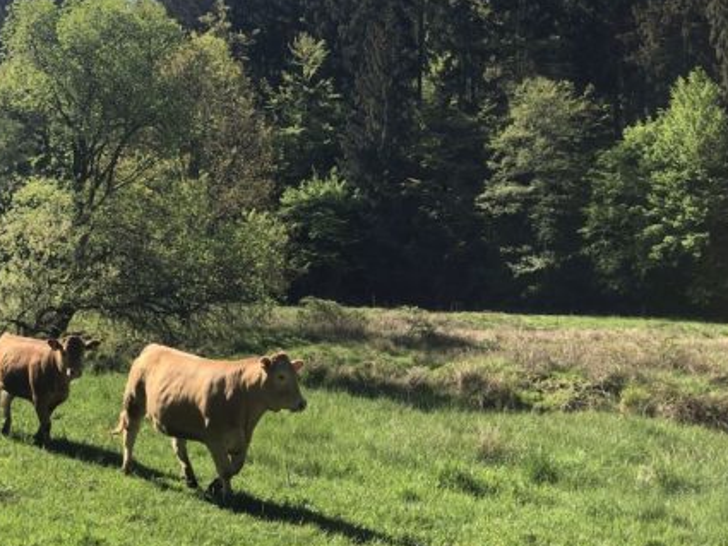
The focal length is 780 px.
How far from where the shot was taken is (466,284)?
63.6m

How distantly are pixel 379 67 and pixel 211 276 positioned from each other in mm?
45823

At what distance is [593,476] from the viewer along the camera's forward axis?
45.6 feet

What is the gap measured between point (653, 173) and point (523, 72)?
1776cm

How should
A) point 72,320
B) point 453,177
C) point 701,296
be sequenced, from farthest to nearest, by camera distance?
point 453,177
point 701,296
point 72,320

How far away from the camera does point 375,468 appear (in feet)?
42.5

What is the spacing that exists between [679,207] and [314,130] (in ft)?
102

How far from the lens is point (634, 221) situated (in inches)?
2295

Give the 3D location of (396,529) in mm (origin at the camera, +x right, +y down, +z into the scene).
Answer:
(363, 3048, 9647)

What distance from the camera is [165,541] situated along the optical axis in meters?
7.92

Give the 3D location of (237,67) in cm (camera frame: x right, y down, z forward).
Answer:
(-754, -1224, 4504)

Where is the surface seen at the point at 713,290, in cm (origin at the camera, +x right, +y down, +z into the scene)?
(2354, 101, 5542)

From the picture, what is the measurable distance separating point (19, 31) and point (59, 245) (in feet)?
30.5

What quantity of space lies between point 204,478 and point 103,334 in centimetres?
1505

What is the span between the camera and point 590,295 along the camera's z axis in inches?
2349

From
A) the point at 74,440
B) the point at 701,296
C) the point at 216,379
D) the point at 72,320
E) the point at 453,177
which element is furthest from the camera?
the point at 453,177

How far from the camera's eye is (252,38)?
3026 inches

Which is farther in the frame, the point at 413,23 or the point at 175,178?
the point at 413,23

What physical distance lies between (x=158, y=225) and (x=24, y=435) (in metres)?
13.8

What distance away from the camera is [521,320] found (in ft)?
150

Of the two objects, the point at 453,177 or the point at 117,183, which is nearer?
the point at 117,183

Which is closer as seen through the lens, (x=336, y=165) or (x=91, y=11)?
(x=91, y=11)

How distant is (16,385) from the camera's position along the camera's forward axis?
12.0 metres
